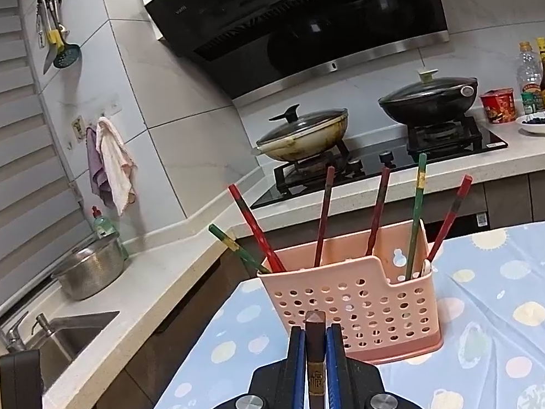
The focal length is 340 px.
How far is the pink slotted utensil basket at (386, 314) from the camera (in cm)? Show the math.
True size: about 17.5 cm
Opposite edges: (279, 316), (432, 284)
Size in the image = sqrt((432 - 279)^2 + (316 - 284)^2) = 156 px
Distance from the camera = focal length * true size / size in the image = 340 * 17.5 / 156 = 38.1 cm
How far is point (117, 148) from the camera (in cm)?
87.3
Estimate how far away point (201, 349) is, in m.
0.538
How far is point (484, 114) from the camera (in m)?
1.079
